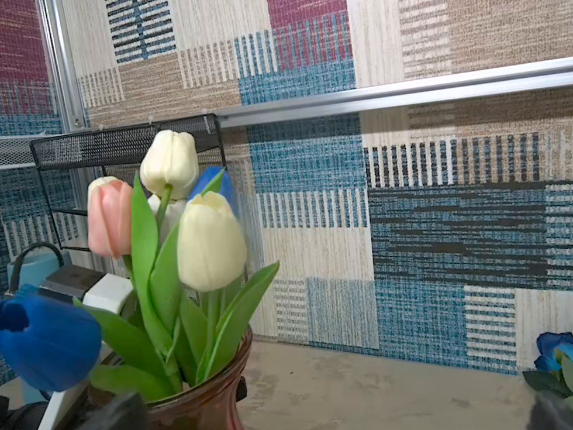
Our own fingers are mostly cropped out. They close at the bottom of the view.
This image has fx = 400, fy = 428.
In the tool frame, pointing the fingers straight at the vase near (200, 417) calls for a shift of 8.0cm left and 13.2cm down.
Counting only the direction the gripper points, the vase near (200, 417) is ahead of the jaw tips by 9.6cm.
